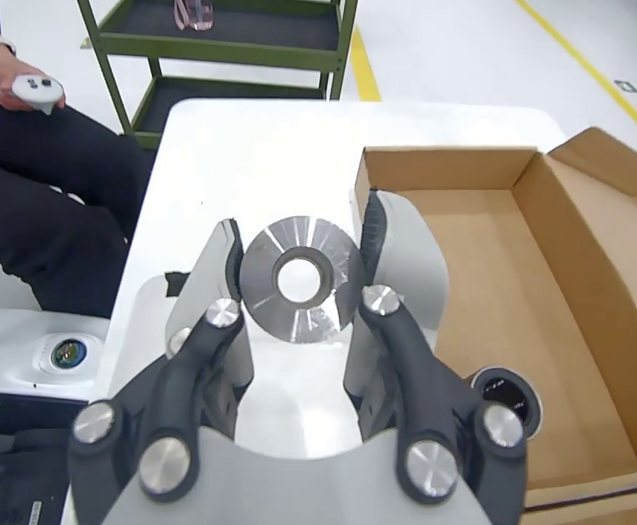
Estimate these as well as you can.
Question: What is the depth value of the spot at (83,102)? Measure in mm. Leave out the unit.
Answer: 1334

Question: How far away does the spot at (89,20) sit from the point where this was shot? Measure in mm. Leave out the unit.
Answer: 774

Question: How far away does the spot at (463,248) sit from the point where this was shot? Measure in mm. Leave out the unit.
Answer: 395

